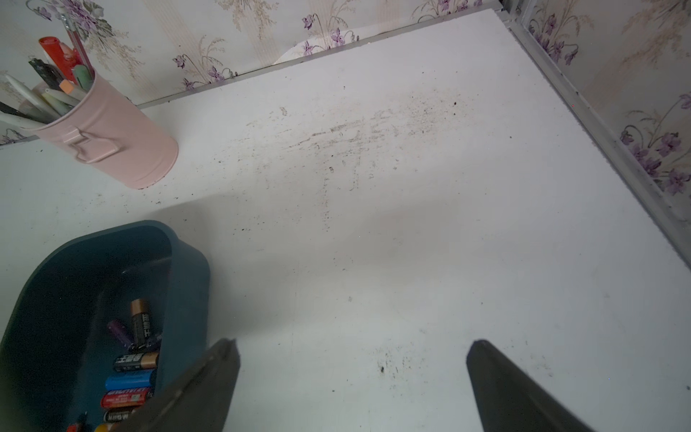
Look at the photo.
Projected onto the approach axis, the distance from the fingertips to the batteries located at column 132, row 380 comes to 8 cm.
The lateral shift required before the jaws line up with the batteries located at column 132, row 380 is 21 cm to the left.
